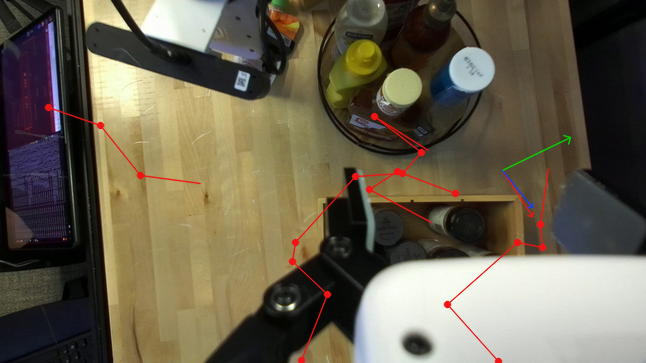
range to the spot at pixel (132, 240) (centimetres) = 53.9
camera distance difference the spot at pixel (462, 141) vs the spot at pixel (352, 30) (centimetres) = 15.1
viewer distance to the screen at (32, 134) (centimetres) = 56.8
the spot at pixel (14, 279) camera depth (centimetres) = 144.8
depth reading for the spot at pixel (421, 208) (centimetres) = 53.7
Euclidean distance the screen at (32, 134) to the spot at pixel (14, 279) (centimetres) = 128.1
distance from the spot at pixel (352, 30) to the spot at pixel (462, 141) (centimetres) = 26.2
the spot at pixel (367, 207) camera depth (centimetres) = 13.4
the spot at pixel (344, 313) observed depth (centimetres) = 11.7
